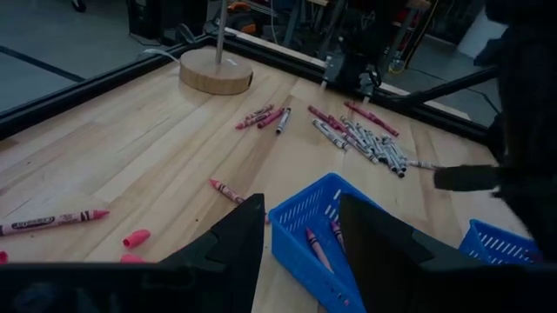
Assuming camera axes x right, y down, z forward, what's the position vector of the pink crayon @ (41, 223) with respect to the gripper fingertips, in inches?
(-8.8, 1.5, 5.5)

